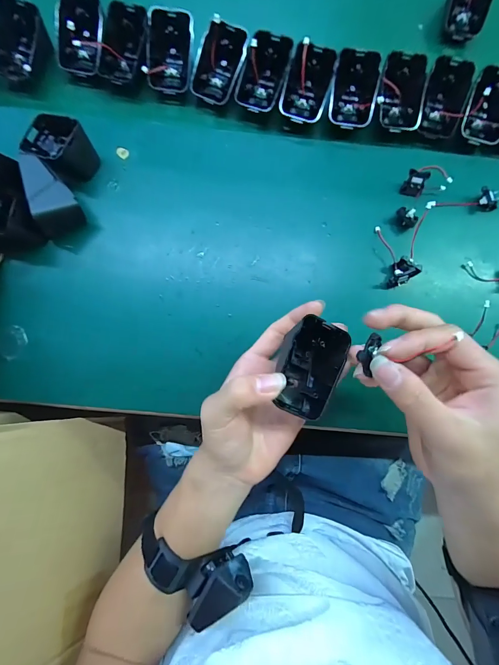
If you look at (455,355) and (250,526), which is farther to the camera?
(250,526)

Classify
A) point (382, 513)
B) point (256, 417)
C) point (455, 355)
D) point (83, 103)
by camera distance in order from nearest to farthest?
1. point (455, 355)
2. point (256, 417)
3. point (83, 103)
4. point (382, 513)

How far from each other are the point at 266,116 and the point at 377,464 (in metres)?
0.423

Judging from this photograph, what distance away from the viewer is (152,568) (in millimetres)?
260

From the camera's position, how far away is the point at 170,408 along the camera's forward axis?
1.033 feet

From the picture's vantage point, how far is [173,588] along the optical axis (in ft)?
0.850

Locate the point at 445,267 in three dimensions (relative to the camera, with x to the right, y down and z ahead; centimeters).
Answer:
(20.9, -6.9, 33.2)

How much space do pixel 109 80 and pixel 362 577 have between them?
0.576 meters

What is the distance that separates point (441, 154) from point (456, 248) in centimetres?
11.2

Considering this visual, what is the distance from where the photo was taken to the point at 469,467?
0.189 m

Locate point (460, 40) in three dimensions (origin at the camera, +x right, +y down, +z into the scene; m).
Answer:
(0.255, -0.352, 0.376)

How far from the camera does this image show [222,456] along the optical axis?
9.03 inches

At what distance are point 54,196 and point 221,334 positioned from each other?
0.642 feet

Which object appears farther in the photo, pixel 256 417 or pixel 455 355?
pixel 256 417

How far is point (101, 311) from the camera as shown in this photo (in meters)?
0.313

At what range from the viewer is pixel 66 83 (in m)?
0.342

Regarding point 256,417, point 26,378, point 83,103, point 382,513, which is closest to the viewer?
point 256,417

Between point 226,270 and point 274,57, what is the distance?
8.91 inches

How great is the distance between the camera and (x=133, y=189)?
0.322 meters

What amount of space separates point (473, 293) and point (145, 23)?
1.413ft

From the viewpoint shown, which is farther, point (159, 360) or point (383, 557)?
point (383, 557)

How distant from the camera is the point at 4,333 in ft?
0.971

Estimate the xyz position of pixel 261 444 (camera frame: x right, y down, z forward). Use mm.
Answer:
(9, 88, 244)
